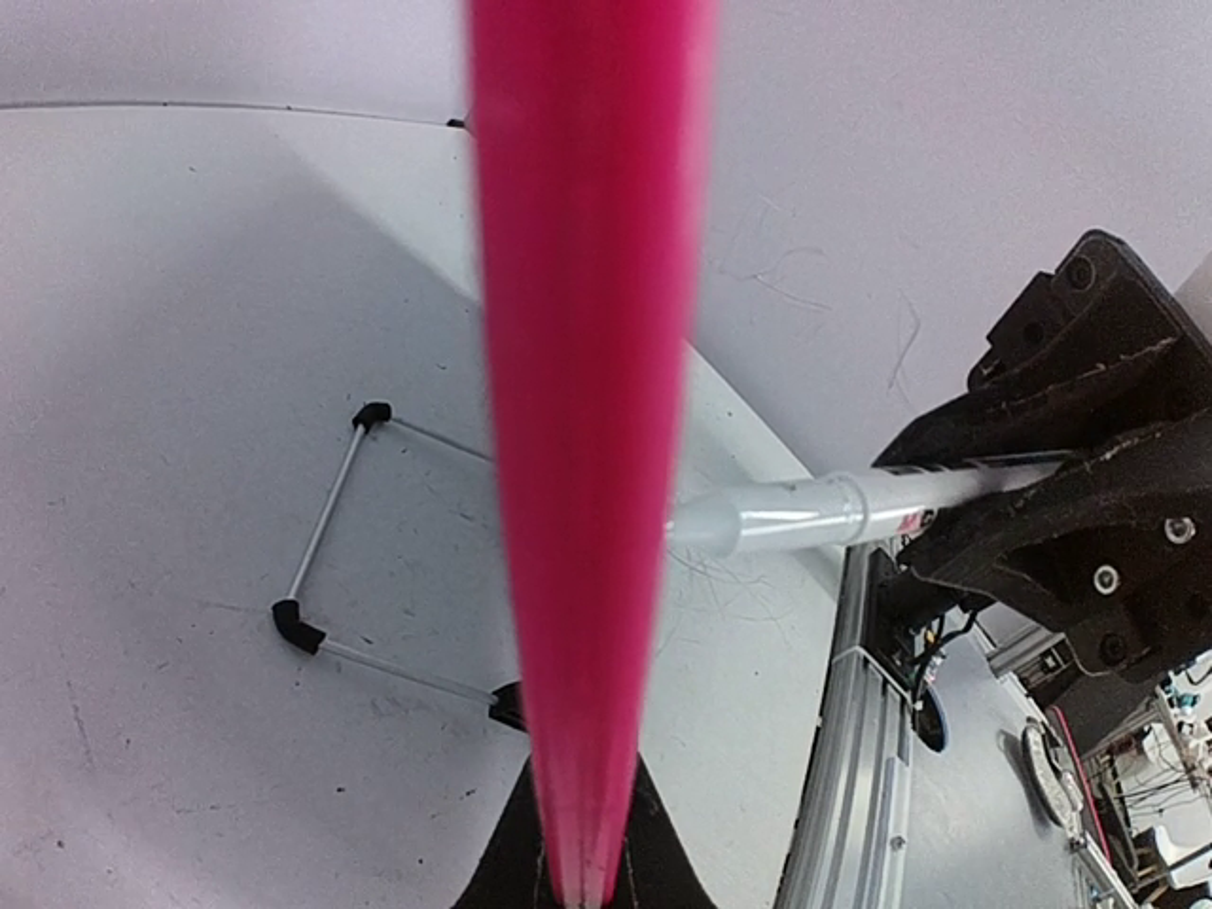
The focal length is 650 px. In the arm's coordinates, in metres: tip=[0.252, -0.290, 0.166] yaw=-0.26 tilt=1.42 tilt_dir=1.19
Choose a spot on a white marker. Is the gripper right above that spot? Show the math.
White marker: at (839, 510)
Spot straight below the gripper: (310, 896)
Offset right in the picture ≈ -0.008 m (measured parallel to the ground, though from here the point appears right of the landing spot)
Offset up in the picture ≈ 0.006 m
Picture right, in the arm's axes = (cos(yaw), sin(yaw)) = (cos(-0.26), sin(-0.26)) = (0.966, -0.257)
Picture up, in the arm's axes = (-sin(yaw), cos(yaw)) = (0.257, 0.966)
Move = offset right × picture right + offset up × picture up = -0.008 × (0.966, -0.257) + 0.006 × (0.257, 0.966) = (-0.006, 0.008) m
Target = tip + move = (0.252, -0.290) + (-0.006, 0.008) = (0.246, -0.282) m
Length of the move = √((-0.006)² + 0.008²) = 0.010 m
Lined up (within 0.02 m)? 0.010 < 0.02, so yes
